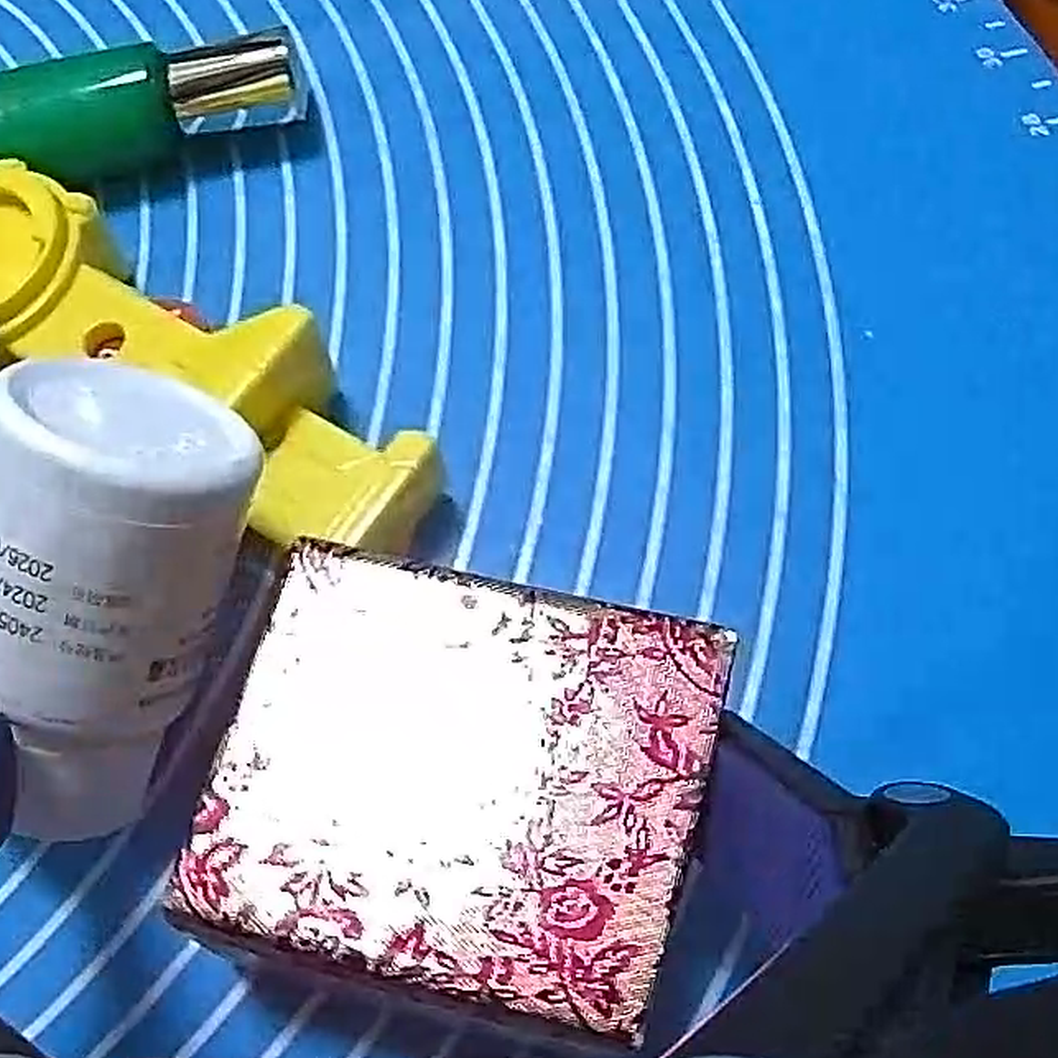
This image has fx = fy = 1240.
If the green bottle at [112, 112] and the white bottle at [112, 484] swapped places, would the green bottle at [112, 112] look smaller to the camera afterward? Answer in JSON.
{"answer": "no"}
Judging sizes from this photo as if everything were the same distance away, would you underestimate or overestimate the size of the white bottle at [112, 484] relative to the green bottle at [112, 112]? Answer in JSON.
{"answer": "overestimate"}
